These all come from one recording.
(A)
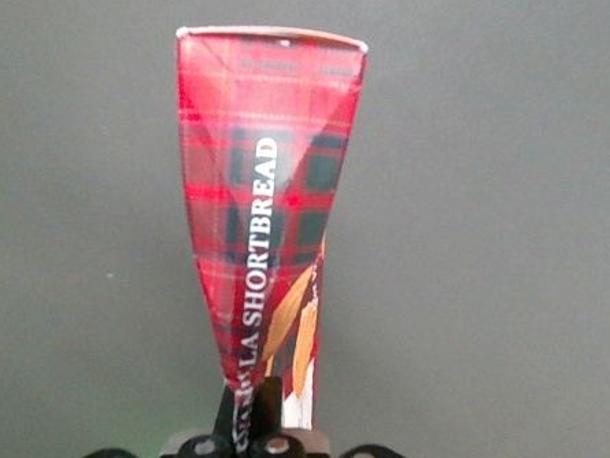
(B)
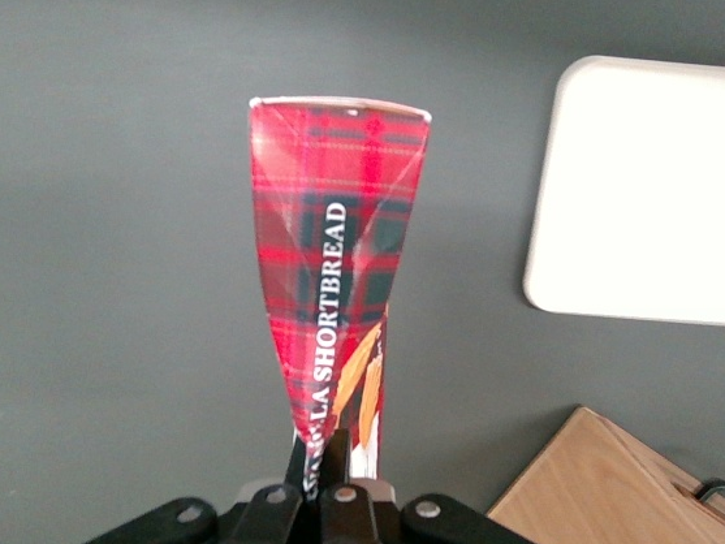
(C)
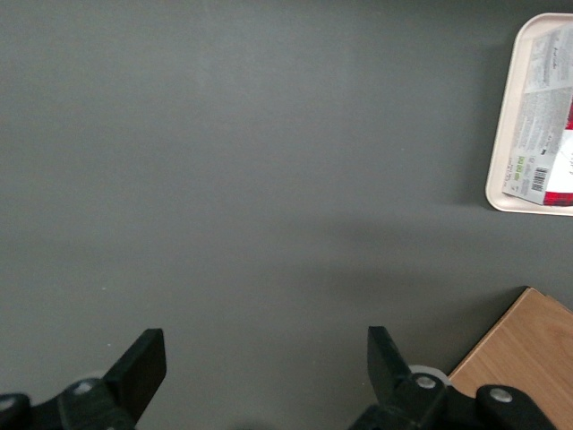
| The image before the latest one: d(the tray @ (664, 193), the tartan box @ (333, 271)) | 21.4in |
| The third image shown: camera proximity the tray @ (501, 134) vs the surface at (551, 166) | The surface at (551, 166) |
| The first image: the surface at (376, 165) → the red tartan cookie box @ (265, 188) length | 13.3in |
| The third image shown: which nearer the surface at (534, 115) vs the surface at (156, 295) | The surface at (534, 115) |
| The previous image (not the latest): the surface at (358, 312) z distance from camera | 4.6in |
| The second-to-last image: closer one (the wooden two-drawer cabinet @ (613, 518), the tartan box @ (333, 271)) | The tartan box |
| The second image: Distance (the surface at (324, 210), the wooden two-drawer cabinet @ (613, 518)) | 20.3in |
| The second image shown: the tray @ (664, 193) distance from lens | 21.2in |
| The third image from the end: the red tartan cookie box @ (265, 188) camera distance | 4.3in |
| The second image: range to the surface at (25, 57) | 19.4in |
